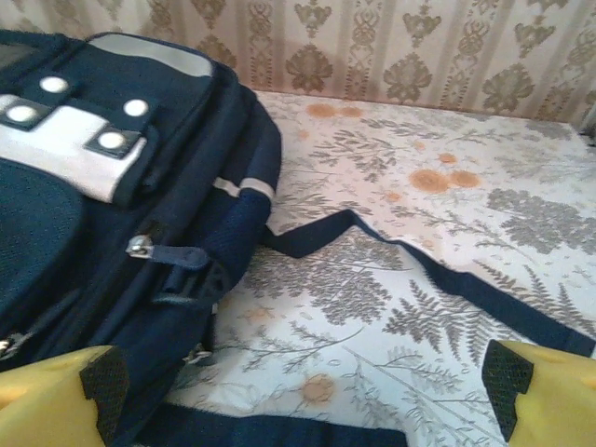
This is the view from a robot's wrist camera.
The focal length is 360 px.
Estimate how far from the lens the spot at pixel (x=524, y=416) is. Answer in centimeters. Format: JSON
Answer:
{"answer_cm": 7.9}
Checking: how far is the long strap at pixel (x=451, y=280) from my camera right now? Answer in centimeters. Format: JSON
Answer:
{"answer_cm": 28.5}
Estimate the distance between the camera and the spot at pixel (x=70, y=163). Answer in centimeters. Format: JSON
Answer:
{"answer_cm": 21.7}
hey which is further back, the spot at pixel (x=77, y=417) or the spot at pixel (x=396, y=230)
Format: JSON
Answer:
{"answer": "spot at pixel (x=396, y=230)"}
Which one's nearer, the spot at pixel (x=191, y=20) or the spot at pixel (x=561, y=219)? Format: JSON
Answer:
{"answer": "spot at pixel (x=561, y=219)"}
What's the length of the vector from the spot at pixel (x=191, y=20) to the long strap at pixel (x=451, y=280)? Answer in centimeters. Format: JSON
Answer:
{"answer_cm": 47.6}
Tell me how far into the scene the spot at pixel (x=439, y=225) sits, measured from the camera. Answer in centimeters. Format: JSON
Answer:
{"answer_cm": 33.7}
